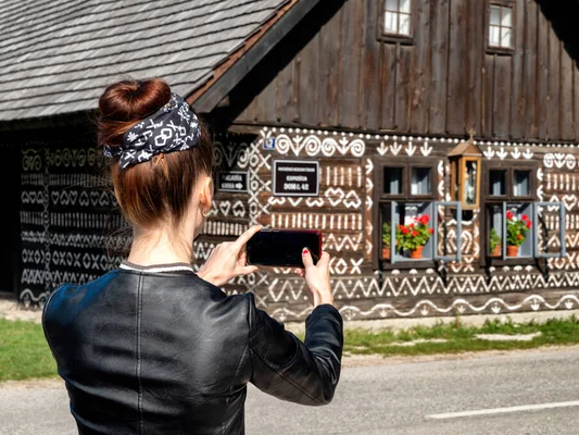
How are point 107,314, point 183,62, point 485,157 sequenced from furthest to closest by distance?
point 485,157, point 183,62, point 107,314

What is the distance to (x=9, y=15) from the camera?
20.7m

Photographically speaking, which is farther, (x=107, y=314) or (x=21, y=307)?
(x=21, y=307)

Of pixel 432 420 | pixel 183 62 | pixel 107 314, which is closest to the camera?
pixel 107 314

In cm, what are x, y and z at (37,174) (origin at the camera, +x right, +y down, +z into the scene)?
(-375, -64, 1597)

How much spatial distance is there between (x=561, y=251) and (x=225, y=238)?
554 centimetres

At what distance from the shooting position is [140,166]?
230cm

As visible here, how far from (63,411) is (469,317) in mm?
8188

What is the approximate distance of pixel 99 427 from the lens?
235cm

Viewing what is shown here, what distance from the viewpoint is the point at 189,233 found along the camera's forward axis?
2399 mm

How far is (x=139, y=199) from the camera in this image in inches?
91.1

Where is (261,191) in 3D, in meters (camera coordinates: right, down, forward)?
(-0.35, -0.32, 13.33)

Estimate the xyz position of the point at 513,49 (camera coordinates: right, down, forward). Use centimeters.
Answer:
(329, -247, 1584)

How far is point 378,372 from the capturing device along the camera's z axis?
426 inches

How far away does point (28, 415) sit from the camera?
815cm

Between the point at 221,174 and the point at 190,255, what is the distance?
1106 centimetres

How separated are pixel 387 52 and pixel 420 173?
1.74 meters

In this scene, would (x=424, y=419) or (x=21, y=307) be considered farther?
(x=21, y=307)

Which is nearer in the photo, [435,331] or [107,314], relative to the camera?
[107,314]

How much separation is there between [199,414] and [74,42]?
1489cm

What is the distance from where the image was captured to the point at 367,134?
14360 millimetres

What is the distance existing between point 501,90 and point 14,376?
28.7ft

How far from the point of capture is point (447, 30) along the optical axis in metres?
15.2
